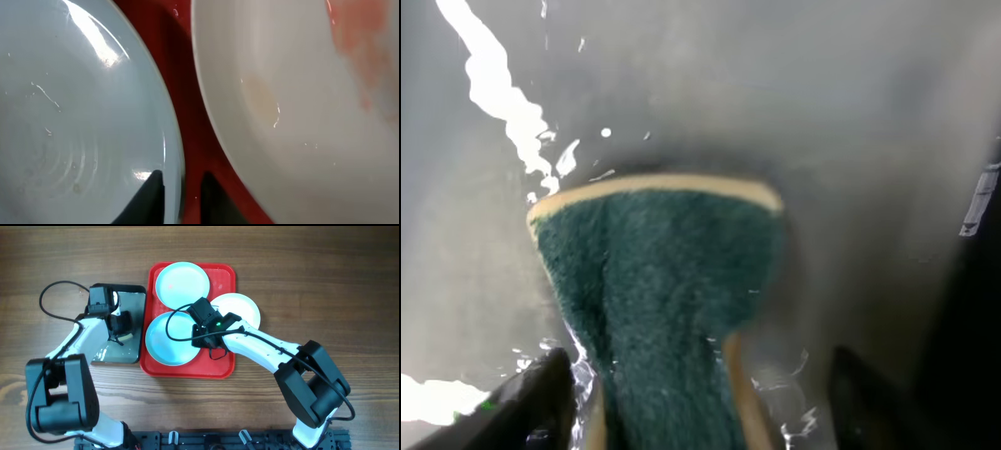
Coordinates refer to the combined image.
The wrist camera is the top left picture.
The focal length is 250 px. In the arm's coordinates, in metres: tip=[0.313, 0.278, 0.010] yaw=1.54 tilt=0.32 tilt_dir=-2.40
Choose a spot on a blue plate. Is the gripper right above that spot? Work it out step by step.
Blue plate: pixel (41, 107)
Going straight down, the gripper lands at: (185, 172)
Gap right in the picture ≈ -0.075 m
Gap up in the picture ≈ 0.021 m
Picture right, in the arm's axes = (cos(yaw), sin(yaw)) = (cos(1.54), sin(1.54)) = (0.031, 1.000)
Picture up, in the arm's axes = (-sin(yaw), cos(yaw)) = (-1.000, 0.031)
Move = gap right × picture right + gap up × picture up = -0.075 × (0.031, 1.000) + 0.021 × (-1.000, 0.031) = (-0.023, -0.074) m
Goal = tip + move = (0.313, 0.278) + (-0.023, -0.074) = (0.290, 0.204) m
Length of the move = √((-0.023)² + (-0.074)²) = 0.077 m
Lined up (within 0.02 m)? 0.077 ≥ 0.02, so no
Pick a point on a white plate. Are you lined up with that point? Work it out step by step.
White plate: pixel (306, 107)
Going straight down, the gripper lands at: (185, 172)
Gap right in the picture ≈ 0.044 m
Gap up in the picture ≈ 0.029 m
Picture right, in the arm's axes = (cos(yaw), sin(yaw)) = (cos(1.54), sin(1.54)) = (0.031, 1.000)
Picture up, in the arm's axes = (-sin(yaw), cos(yaw)) = (-1.000, 0.031)
Move = gap right × picture right + gap up × picture up = 0.044 × (0.031, 1.000) + 0.029 × (-1.000, 0.031) = (-0.028, 0.045) m
Goal = tip + move = (0.313, 0.278) + (-0.028, 0.045) = (0.285, 0.323) m
Length of the move = √((-0.028)² + 0.045²) = 0.053 m
Lined up (within 0.02 m)? 0.053 ≥ 0.02, so no
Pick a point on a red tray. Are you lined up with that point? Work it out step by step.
Red tray: pixel (178, 46)
Going straight down, the gripper lands at: (185, 172)
Gap right in the picture ≈ -0.005 m
Gap up in the picture ≈ 0.051 m
Picture right, in the arm's axes = (cos(yaw), sin(yaw)) = (cos(1.54), sin(1.54)) = (0.031, 1.000)
Picture up, in the arm's axes = (-sin(yaw), cos(yaw)) = (-1.000, 0.031)
Move = gap right × picture right + gap up × picture up = -0.005 × (0.031, 1.000) + 0.051 × (-1.000, 0.031) = (-0.051, -0.003) m
Goal = tip + move = (0.313, 0.278) + (-0.051, -0.003) = (0.262, 0.275) m
Length of the move = √((-0.051)² + (-0.003)²) = 0.051 m
Lined up (within 0.02 m)? 0.051 ≥ 0.02, so no
